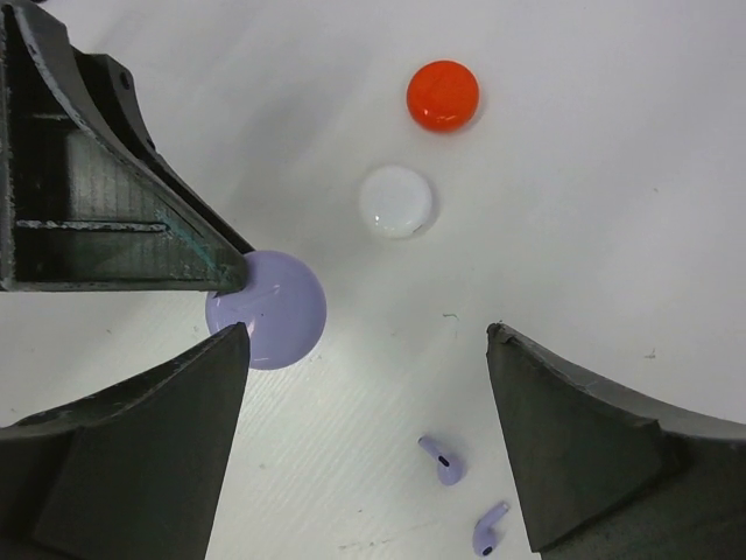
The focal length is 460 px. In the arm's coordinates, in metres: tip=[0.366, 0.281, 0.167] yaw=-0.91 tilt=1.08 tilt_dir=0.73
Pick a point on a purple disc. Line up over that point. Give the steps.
Purple disc: at (281, 306)
Spot straight below the gripper: (398, 350)
Gap right in the image ≈ -0.037 m
Gap up in the image ≈ 0.012 m
Image right, in the arm's axes = (cos(yaw), sin(yaw)) = (cos(-0.91), sin(-0.91)) = (0.614, -0.790)
Image up, in the arm's axes = (-sin(yaw), cos(yaw)) = (0.790, 0.614)
Move = gap right × image right + gap up × image up = -0.037 × (0.614, -0.790) + 0.012 × (0.790, 0.614) = (-0.013, 0.037) m
New position = tip + move = (0.366, 0.281) + (-0.013, 0.037) = (0.353, 0.318) m
Length of the move = √((-0.013)² + 0.037²) = 0.039 m
Already lined up (within 0.02 m)? 0.039 ≥ 0.02, so no
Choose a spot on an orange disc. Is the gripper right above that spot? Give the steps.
Orange disc: at (444, 90)
Spot straight below the gripper: (398, 350)
Gap right in the image ≈ 0.034 m
Gap up in the image ≈ 0.170 m
Image right, in the arm's axes = (cos(yaw), sin(yaw)) = (cos(-0.91), sin(-0.91)) = (0.614, -0.790)
Image up, in the arm's axes = (-sin(yaw), cos(yaw)) = (0.790, 0.614)
Move = gap right × image right + gap up × image up = 0.034 × (0.614, -0.790) + 0.170 × (0.790, 0.614) = (0.155, 0.078) m
New position = tip + move = (0.366, 0.281) + (0.155, 0.078) = (0.521, 0.359) m
Length of the move = √(0.155² + 0.078²) = 0.174 m
Lined up (within 0.02 m)? 0.174 ≥ 0.02, so no
